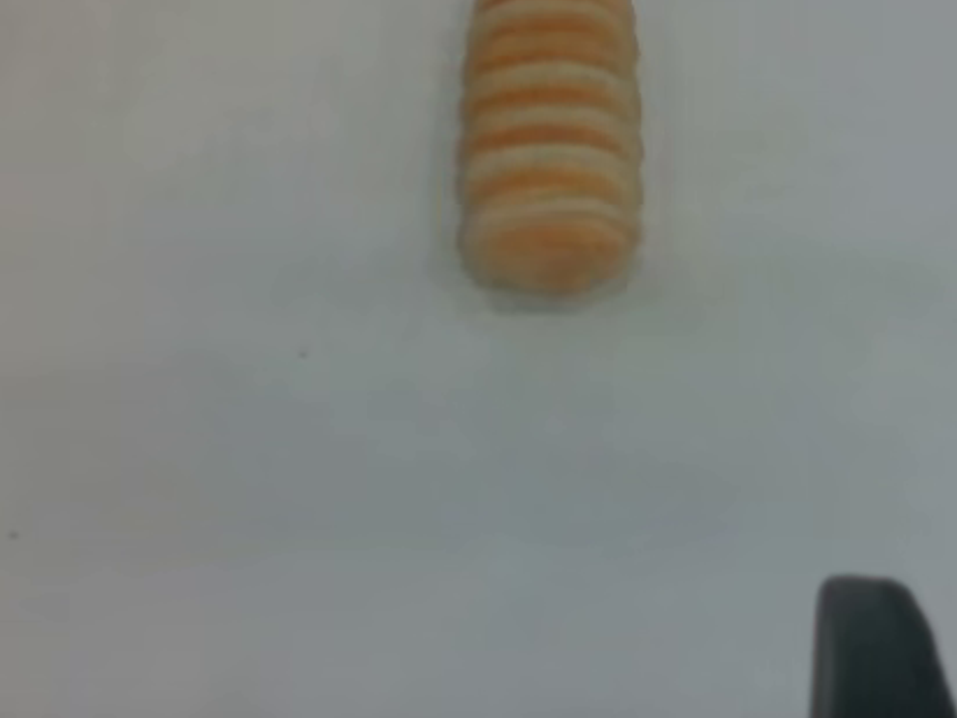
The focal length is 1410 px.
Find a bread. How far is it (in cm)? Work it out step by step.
Pixel: (553, 117)
Opposite edges: (461, 120), (642, 120)
Apparent size = 642 − 461 = 181 px
Real size ≈ 6.3 cm
Distance from the camera = focal length × real size / apparent size = 1410 × 6.3 / 181 = 49.1 cm
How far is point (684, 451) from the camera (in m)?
0.46
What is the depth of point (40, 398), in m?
0.45
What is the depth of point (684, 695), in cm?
41.7
